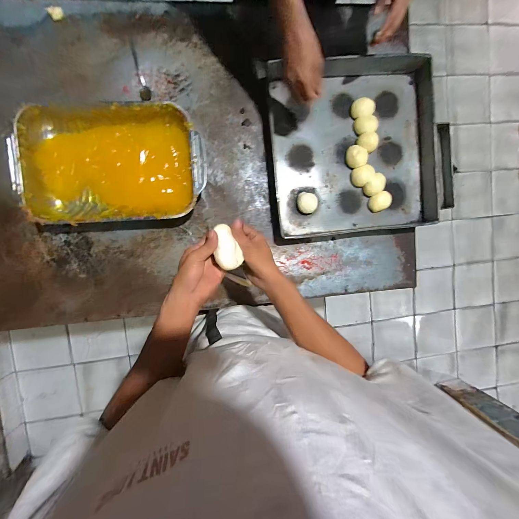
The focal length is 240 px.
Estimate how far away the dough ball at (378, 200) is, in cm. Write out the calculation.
Edges: (368, 207), (392, 196)
Physical size ≈ 7.6 cm
Size in pixels = √((392 − 368)² + (207 − 196)²) = 26 px
Distance from the camera = focal length × physical size ÷ size in pixels = 240 × 7.6 ÷ 26 = 70.2 cm
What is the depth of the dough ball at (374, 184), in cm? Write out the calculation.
Edges: (384, 175), (366, 196)
Physical size ≈ 7.8 cm
Size in pixels = √((384 − 366)² + (196 − 175)²) = 28 px
Distance from the camera = focal length × physical size ÷ size in pixels = 240 × 7.8 ÷ 28 = 66.9 cm
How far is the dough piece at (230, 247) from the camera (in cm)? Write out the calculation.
Edges: (214, 226), (236, 269)
Physical size ≈ 8.6 cm
Size in pixels = √((236 − 214)² + (269 − 226)²) = 48 px
Distance from the camera = focal length × physical size ÷ size in pixels = 240 × 8.6 ÷ 48 = 43.0 cm
